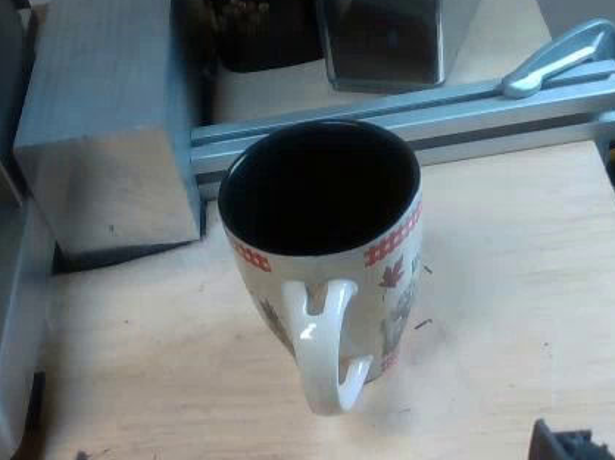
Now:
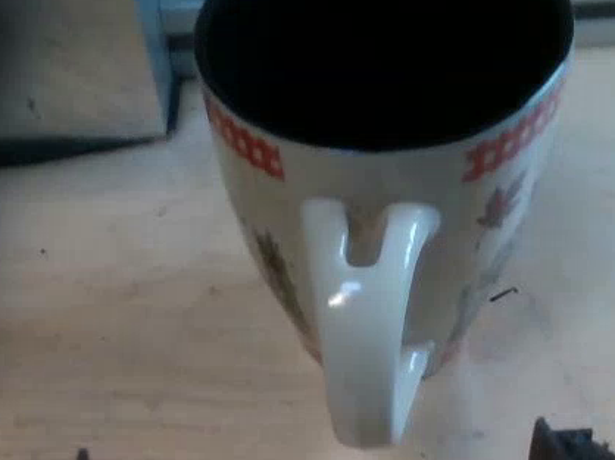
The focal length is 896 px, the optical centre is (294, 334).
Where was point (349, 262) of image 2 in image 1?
[309, 313]
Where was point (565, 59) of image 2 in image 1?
[418, 191]
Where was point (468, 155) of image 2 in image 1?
[365, 253]
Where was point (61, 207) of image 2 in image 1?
[135, 292]
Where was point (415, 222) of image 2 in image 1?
[342, 289]
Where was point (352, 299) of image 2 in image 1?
[312, 332]
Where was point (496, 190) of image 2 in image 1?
[386, 268]
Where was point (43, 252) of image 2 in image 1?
[127, 321]
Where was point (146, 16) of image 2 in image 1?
[182, 165]
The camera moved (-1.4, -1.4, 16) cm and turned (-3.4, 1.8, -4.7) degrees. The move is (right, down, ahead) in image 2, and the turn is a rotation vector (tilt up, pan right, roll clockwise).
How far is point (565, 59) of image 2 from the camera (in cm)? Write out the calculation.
Match in image 1: (418, 191)
Lens distortion: small
With the camera's turn undone = (418, 191) rotated by (3.4, -1.8, 4.7) degrees = (404, 146)
Shift in x = 404 − 565 = -161 px
Pixels from centre = 404 − 294 = 110 px
Depth = (focal length × move right − pixels from centre × move ahead) / shift = (896 × (-1.4) − 110 × 16) / (-161) = (-1254.4 − 1760) / (-161) = -3014.4 / (-161) = 18.7 cm
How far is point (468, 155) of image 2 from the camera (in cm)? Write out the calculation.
Match in image 1: (365, 253)
Lens distortion: small
With the camera's turn undone = (365, 253) rotated by (3.4, -1.8, 4.7) degrees = (346, 204)
Shift in x = 346 − 468 = -122 px
Pixels from centre = 346 − 294 = 52 px
Depth = (focal length × move right − pixels from centre × move ahead) / shift = (896 × (-1.4) − 52 × 16) / (-122) = (-1254.4 − 832) / (-122) = -2086.4 / (-122) = 17.1 cm
